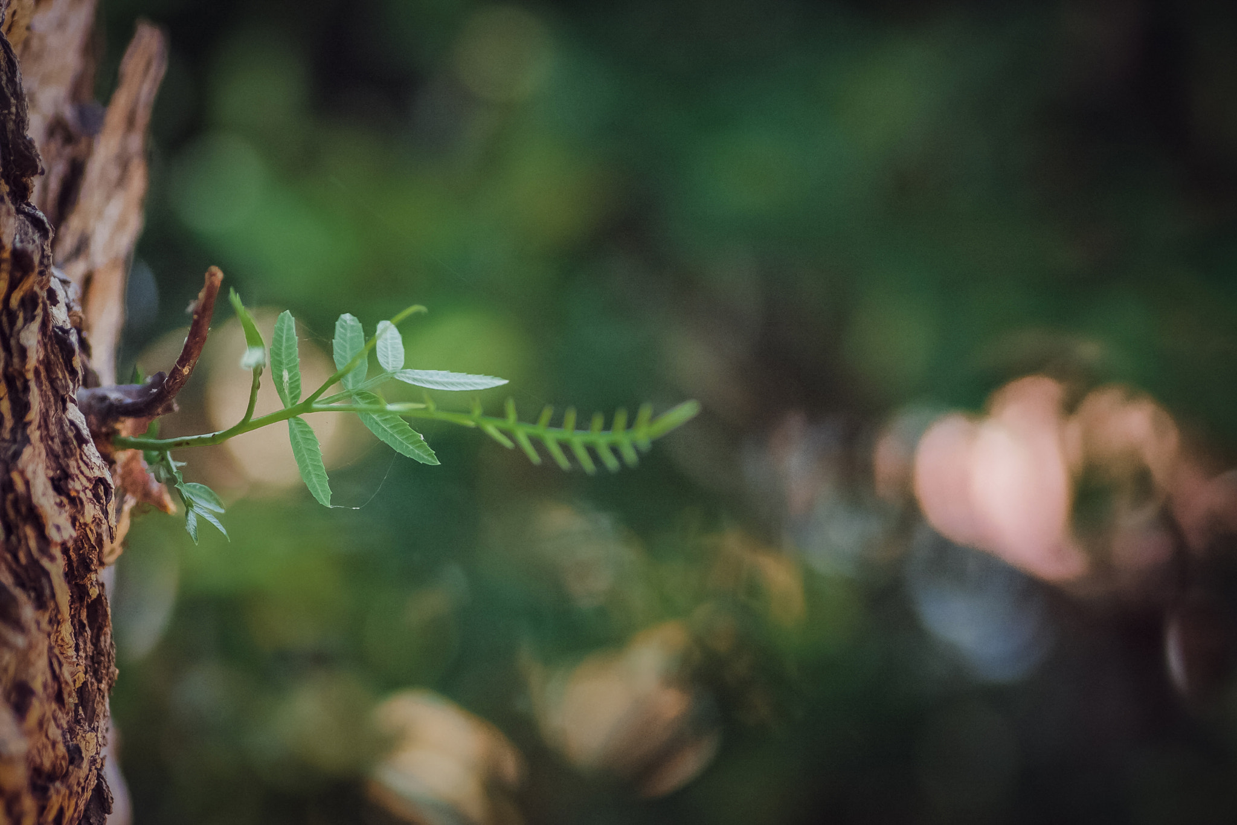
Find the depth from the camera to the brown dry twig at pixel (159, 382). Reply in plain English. 199 millimeters.
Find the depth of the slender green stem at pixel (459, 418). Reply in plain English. 170 millimeters.
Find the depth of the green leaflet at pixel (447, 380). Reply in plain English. 175 millimeters.
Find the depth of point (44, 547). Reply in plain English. 171 millimeters.
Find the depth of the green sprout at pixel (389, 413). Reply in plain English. 176 millimeters.
